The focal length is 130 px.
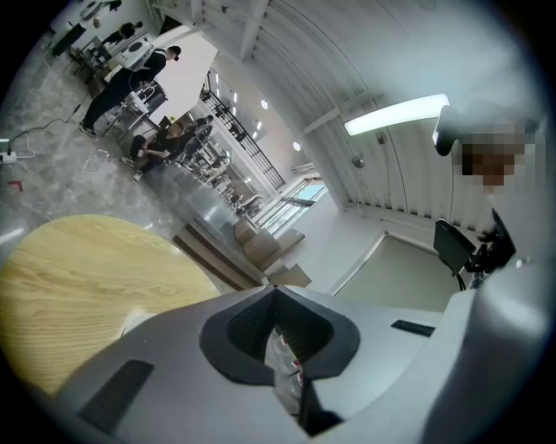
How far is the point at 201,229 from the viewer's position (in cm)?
188.5

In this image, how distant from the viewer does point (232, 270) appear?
197.2 centimetres

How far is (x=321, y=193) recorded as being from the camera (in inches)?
149.15

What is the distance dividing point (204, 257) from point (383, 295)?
2.474 metres

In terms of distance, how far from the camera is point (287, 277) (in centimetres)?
234.9

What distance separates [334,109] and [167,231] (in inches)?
103.34

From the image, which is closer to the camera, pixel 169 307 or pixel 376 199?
pixel 169 307

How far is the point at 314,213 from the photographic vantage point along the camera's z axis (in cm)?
334.7

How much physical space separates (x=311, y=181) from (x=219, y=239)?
3.472m

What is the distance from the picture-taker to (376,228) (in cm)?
198.1

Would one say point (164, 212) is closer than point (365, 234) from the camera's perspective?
Yes

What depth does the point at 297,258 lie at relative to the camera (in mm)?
2597

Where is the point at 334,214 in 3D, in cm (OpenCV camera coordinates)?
(137.6, -19.4, 289.3)

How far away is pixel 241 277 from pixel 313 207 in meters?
2.629

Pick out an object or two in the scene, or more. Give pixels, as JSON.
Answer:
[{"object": "table", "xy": [78, 278]}]

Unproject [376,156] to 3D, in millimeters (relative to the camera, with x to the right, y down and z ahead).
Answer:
(1413, -925, 1441)

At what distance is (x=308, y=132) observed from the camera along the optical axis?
1930 mm

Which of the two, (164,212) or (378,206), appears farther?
(378,206)
